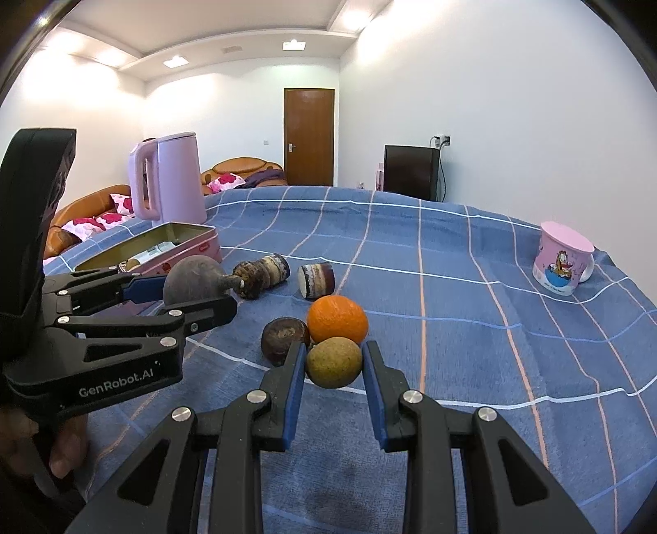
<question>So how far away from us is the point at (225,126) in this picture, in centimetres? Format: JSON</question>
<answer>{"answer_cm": 338}</answer>
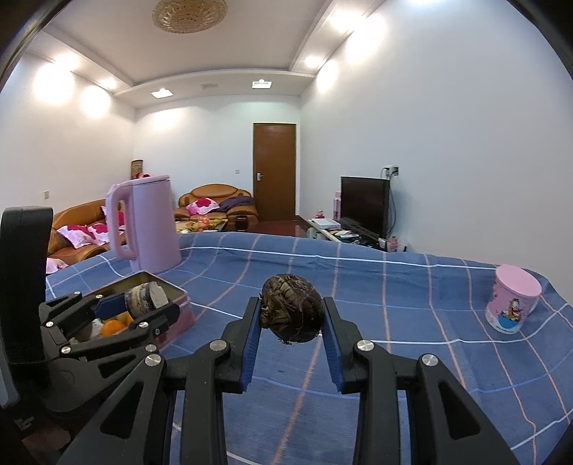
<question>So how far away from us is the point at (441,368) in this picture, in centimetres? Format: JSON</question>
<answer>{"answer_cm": 5}</answer>
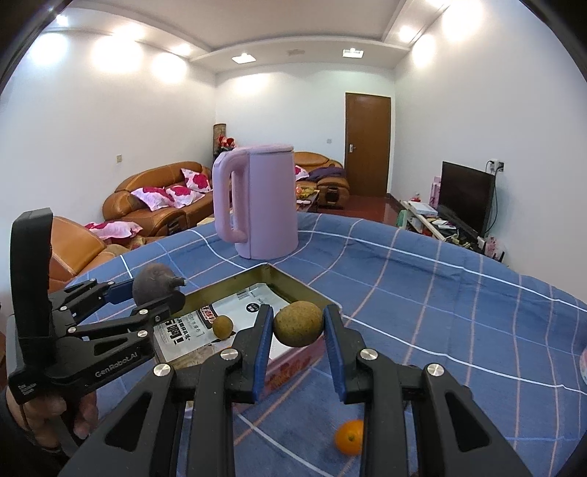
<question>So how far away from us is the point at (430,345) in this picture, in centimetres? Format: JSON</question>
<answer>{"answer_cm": 23}</answer>
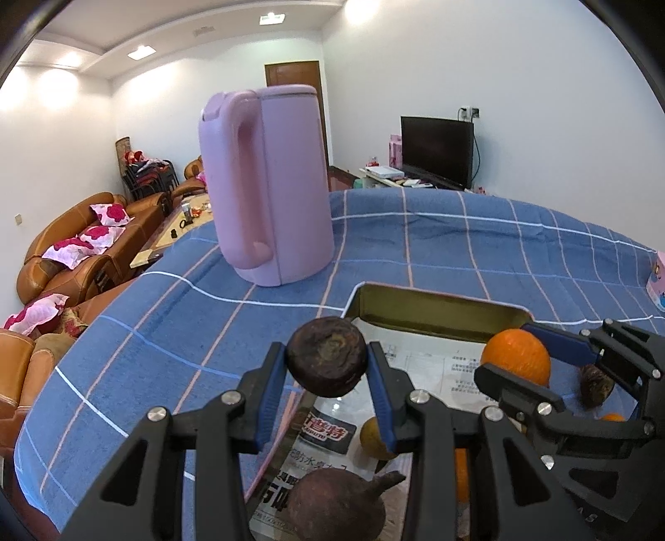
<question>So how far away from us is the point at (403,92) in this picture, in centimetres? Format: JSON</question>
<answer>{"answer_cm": 172}</answer>
